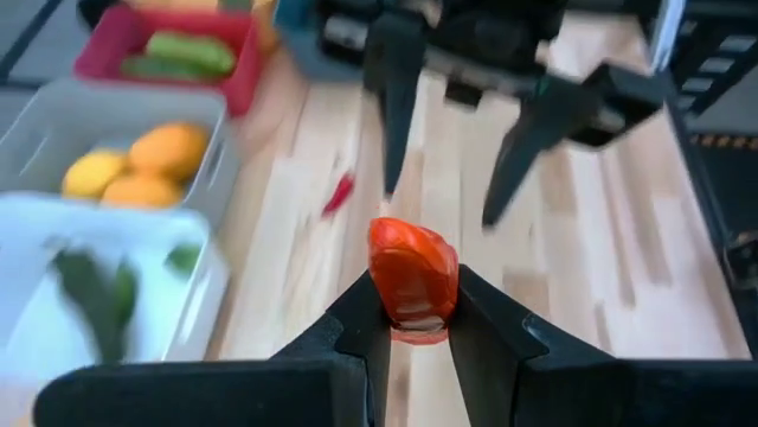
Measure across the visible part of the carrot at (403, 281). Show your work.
Real size ≈ 1.9 cm
Opposite edges: (373, 281), (457, 281)
Apparent size = 457 - 373 = 84 px
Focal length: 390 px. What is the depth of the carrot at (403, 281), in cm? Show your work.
Distance from the camera = focal length × real size / apparent size = 390 × 1.9 / 84 = 8.8 cm
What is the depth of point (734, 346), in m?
0.361
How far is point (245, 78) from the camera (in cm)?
46.4
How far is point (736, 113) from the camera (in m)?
1.661
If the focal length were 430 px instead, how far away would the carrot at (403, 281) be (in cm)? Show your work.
Distance from the camera = focal length × real size / apparent size = 430 × 1.9 / 84 = 9.7 cm
